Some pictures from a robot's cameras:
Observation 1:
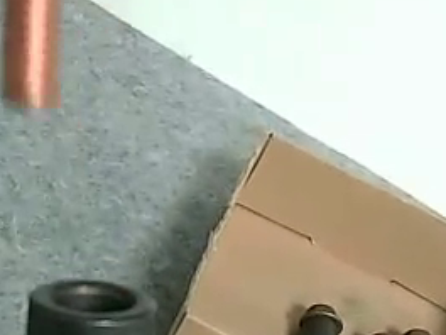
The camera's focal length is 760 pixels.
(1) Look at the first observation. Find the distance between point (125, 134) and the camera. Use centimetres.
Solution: It's roughly 45.8 cm from the lens.
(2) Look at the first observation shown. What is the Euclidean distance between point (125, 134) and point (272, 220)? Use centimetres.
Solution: Straight line: 10.2 cm.
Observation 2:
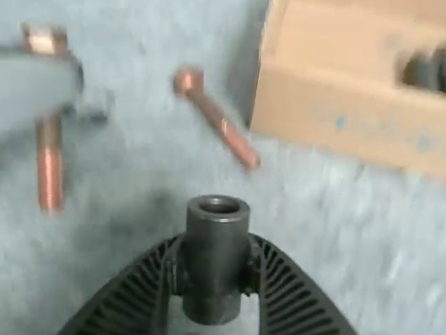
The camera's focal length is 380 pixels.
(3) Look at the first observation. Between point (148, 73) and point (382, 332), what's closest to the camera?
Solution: Closer: point (382, 332)
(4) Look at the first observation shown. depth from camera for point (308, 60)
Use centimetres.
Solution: Somewhere near 52.4 cm.
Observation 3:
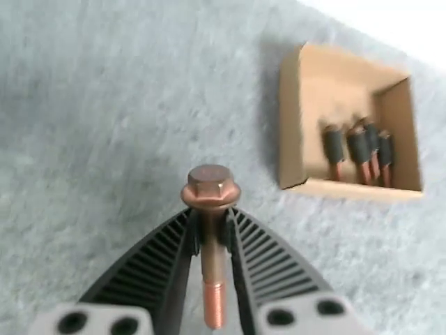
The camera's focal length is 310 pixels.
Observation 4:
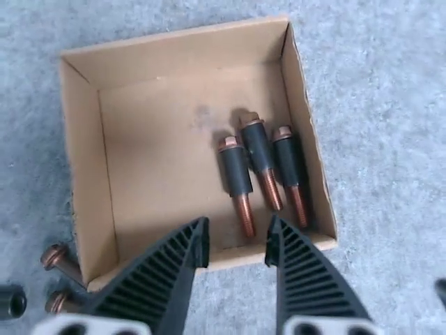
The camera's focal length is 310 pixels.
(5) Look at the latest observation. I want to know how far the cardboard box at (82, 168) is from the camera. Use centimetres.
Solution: Close to 21.0 cm.
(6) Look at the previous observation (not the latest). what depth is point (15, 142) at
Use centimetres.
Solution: Its depth is about 27.2 cm.
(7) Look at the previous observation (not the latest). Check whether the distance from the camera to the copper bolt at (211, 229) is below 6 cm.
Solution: no
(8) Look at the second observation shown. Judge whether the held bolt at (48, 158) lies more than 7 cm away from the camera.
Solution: yes
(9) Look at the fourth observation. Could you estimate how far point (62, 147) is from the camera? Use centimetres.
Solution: 25.0 cm, roughly.
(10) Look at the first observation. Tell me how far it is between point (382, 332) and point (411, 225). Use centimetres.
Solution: ~5.9 cm
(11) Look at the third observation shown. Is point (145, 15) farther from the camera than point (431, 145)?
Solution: no
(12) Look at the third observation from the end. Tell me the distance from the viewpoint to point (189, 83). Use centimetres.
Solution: Point (189, 83) sits about 22.3 cm away.
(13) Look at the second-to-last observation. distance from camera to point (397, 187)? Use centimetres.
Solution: Roughly 37.4 cm from the viewpoint.
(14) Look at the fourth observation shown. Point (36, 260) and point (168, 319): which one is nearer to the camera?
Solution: Point (168, 319) sits closer.
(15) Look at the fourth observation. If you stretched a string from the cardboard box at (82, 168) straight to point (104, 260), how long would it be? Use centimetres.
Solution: roughly 6.4 cm
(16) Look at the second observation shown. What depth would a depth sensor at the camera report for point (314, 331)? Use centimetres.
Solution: 8.3 cm.
